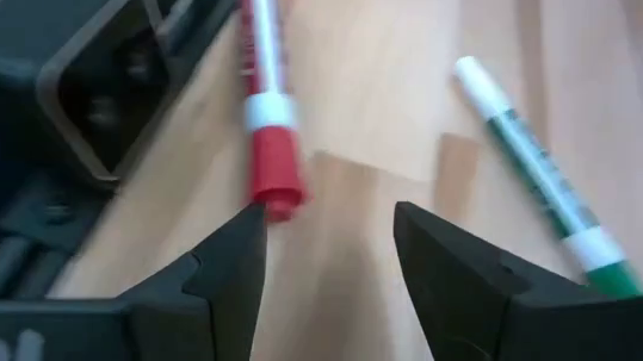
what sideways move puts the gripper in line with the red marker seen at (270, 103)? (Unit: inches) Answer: Estimate: 0.7 in left.
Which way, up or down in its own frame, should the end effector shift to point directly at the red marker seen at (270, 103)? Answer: Move up.
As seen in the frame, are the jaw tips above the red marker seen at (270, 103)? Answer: No.
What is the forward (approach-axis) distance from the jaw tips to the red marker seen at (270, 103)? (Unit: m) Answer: Around 0.031 m forward.
